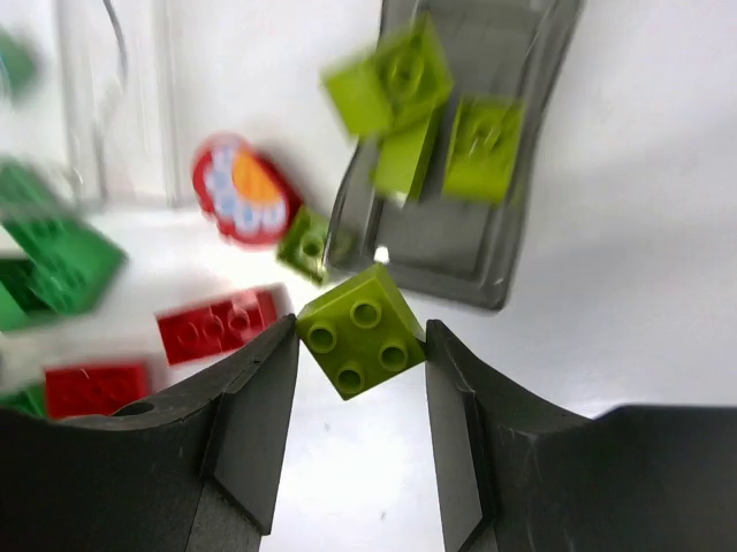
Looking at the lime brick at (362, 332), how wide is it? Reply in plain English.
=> Approximately 1.3 in.
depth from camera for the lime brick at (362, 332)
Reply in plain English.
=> 5.4 in.
